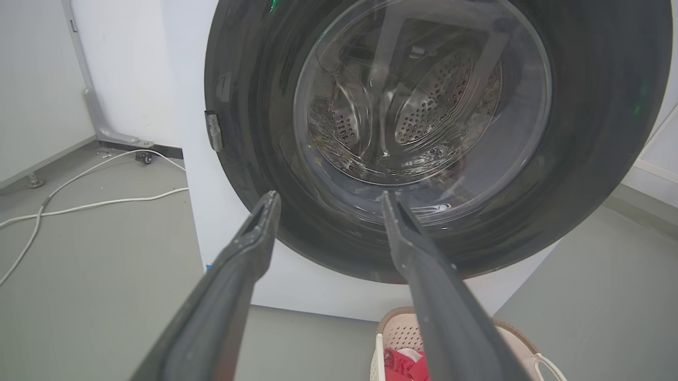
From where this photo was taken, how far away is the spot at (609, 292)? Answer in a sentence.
I'd say 78.1 cm.

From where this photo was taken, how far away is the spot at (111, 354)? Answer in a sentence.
I'd say 48.2 cm.

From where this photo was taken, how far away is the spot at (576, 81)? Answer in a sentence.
I'd say 26.7 cm.

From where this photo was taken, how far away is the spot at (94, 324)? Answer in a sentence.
I'd say 52.0 cm.

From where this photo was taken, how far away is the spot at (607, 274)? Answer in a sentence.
I'd say 84.4 cm.

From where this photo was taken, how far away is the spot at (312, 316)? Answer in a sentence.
I'd say 60.5 cm.

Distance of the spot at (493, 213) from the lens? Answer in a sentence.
It's roughly 36.5 cm from the lens.

